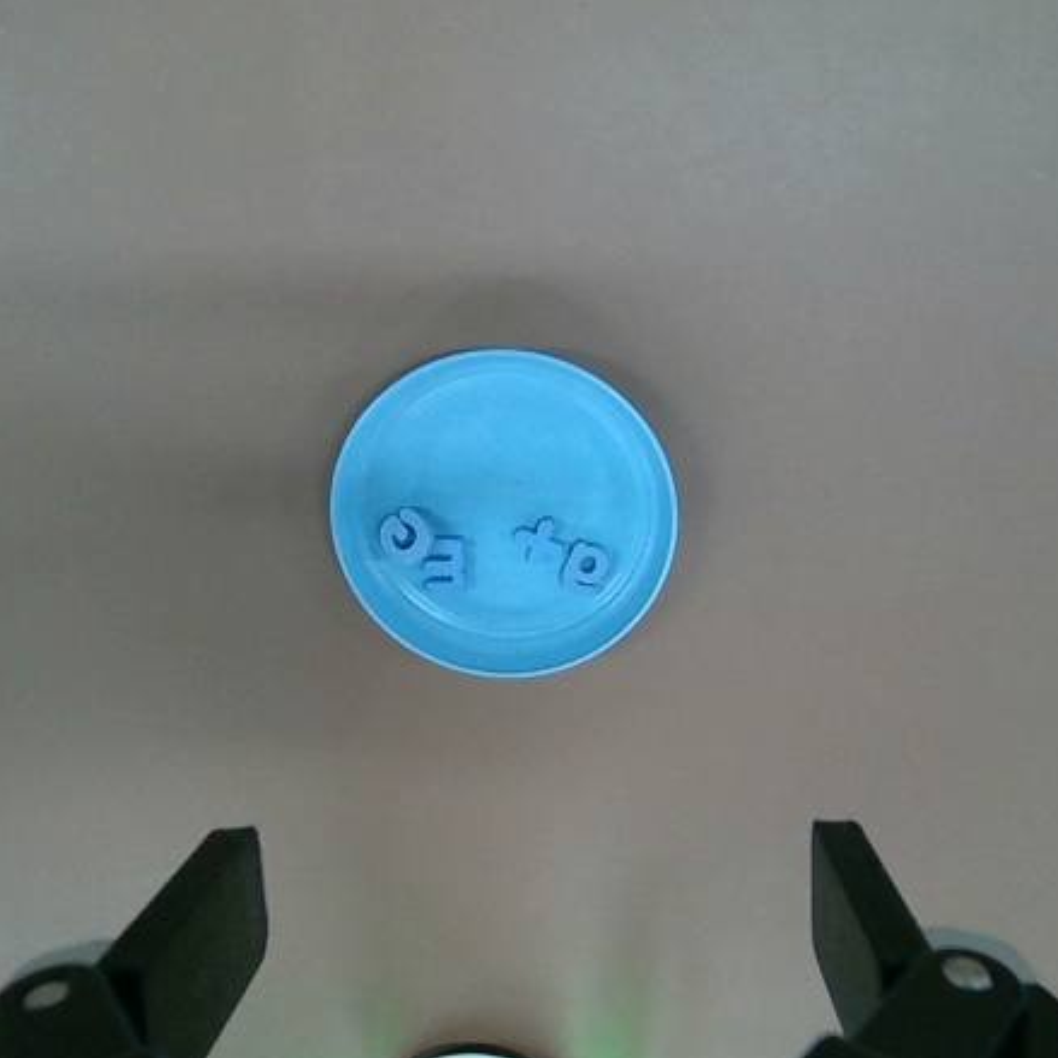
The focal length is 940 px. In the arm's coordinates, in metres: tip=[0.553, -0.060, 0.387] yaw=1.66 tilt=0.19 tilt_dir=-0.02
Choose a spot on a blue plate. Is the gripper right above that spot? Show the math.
Blue plate: pixel (504, 502)
Where the gripper would land: (585, 406)
Offset right in the picture ~ -0.048 m
Offset up in the picture ~ -0.058 m
Picture right, in the arm's axes = (cos(yaw), sin(yaw)) = (cos(1.66), sin(1.66)) = (-0.089, 0.996)
Picture up, in the arm's axes = (-sin(yaw), cos(yaw)) = (-0.996, -0.089)
Move = offset right * picture right + offset up * picture up = -0.048 * (-0.089, 0.996) + (-0.058) * (-0.996, -0.089) = (0.062, -0.043) m
Target = tip + move = (0.553, -0.060) + (0.062, -0.043) = (0.615, -0.103) m
Length of the move = sqrt(0.062**2 + (-0.043)**2) = 0.075 m
Lined up (within 0.02 m)? 0.075 >= 0.02, so no
